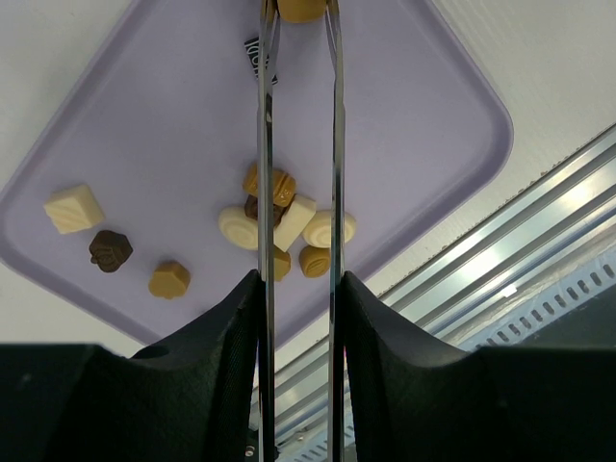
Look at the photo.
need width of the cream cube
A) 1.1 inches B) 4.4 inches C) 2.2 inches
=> A
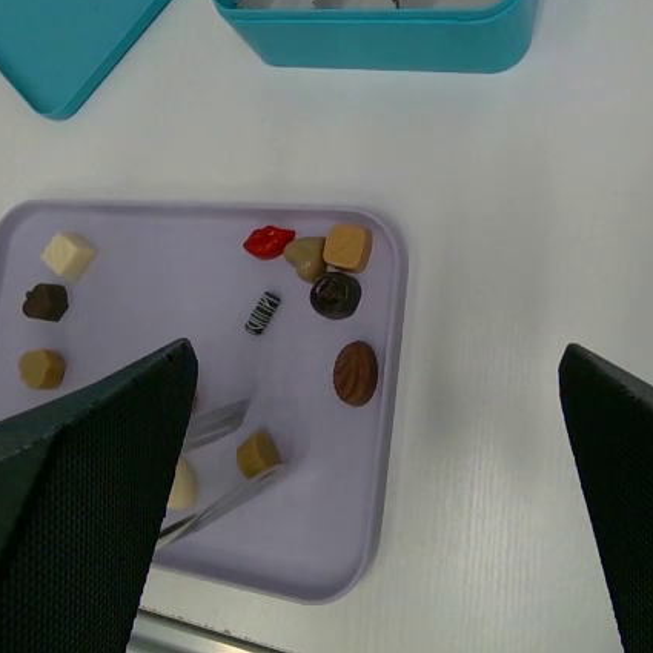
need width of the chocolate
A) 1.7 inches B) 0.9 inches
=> B
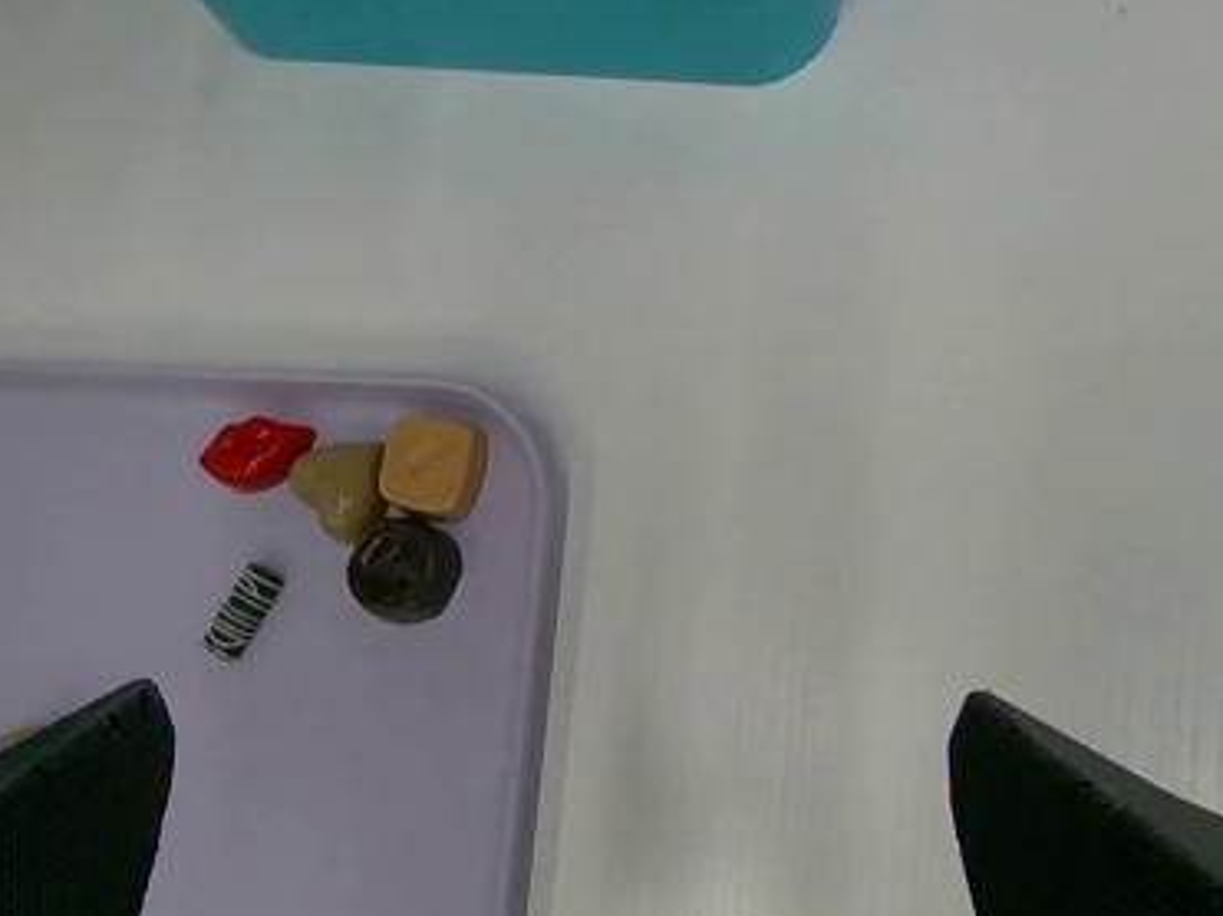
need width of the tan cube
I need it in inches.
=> 1.1 inches
